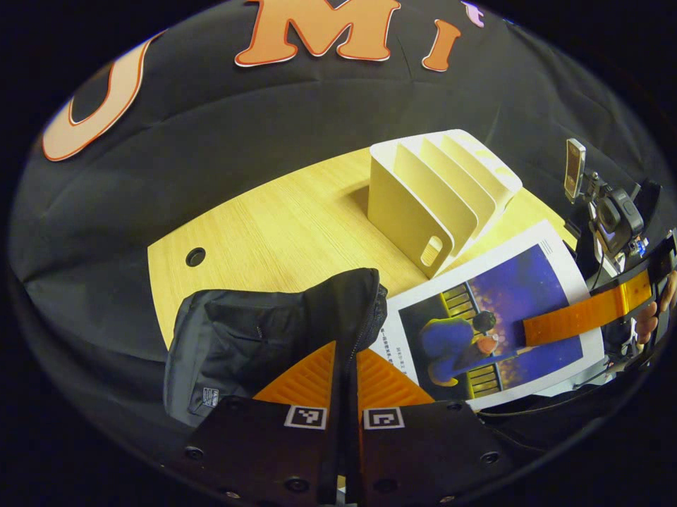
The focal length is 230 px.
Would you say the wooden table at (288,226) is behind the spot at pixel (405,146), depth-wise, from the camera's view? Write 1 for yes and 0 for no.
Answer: 1
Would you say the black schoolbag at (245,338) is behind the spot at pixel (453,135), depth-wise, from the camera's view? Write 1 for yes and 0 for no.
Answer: 0
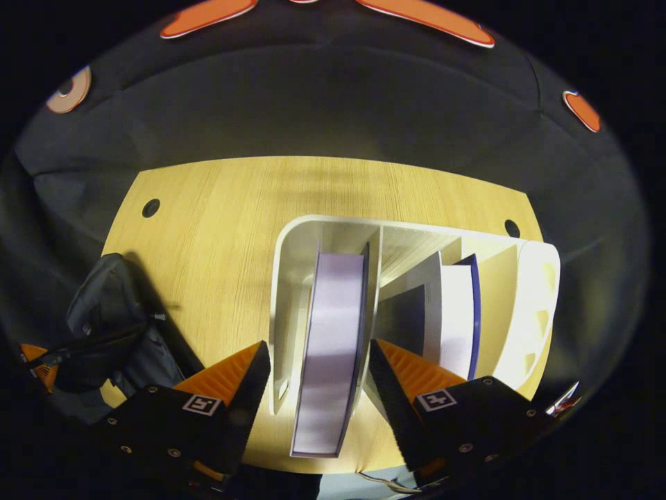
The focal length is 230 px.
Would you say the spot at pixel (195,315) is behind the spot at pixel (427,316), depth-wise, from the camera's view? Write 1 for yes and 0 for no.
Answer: 1
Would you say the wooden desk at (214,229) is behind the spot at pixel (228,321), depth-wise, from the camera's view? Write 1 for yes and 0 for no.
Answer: 1
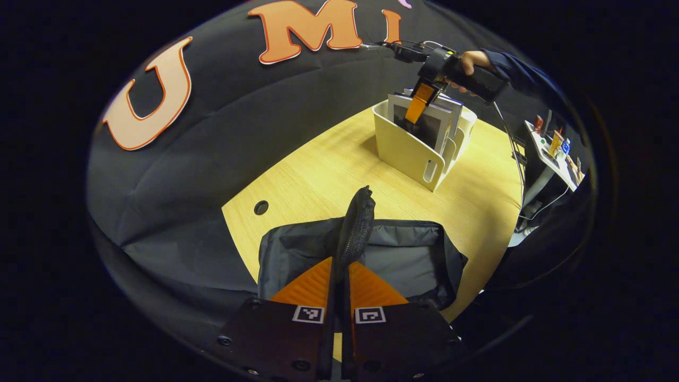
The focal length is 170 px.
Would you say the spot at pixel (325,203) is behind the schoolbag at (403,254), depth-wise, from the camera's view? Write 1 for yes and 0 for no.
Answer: 1
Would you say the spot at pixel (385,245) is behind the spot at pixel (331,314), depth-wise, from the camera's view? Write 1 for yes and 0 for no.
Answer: 1
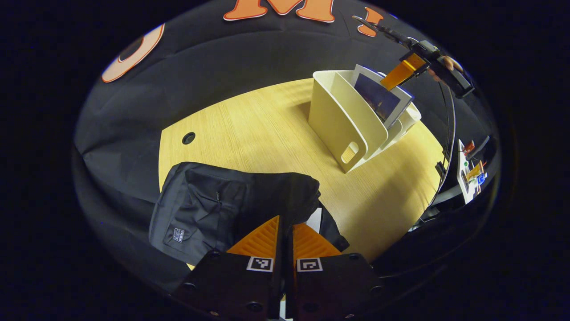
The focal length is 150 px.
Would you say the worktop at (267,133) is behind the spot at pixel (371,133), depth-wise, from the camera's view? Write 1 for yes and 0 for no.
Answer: 1
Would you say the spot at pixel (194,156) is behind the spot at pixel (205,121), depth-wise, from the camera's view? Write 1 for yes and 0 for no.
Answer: 0
